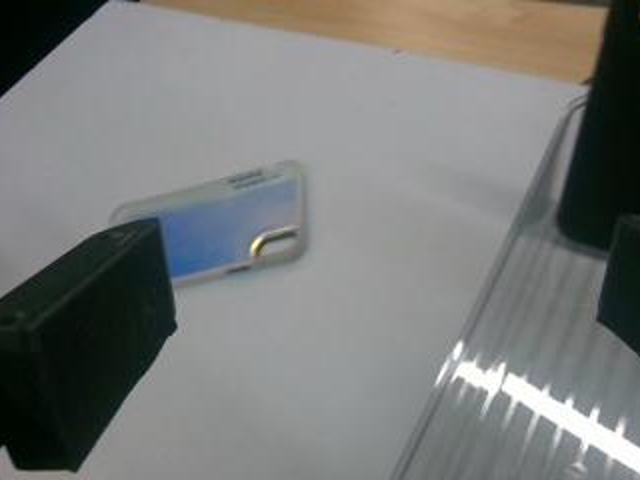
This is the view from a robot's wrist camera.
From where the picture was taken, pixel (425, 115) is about 28.3 cm away.
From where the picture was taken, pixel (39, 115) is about 45.9 cm away.
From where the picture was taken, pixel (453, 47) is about 33.6 cm away.
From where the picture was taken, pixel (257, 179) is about 30.7 cm away.
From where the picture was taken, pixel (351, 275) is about 24.4 cm away.
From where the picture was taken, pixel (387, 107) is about 29.9 cm away.
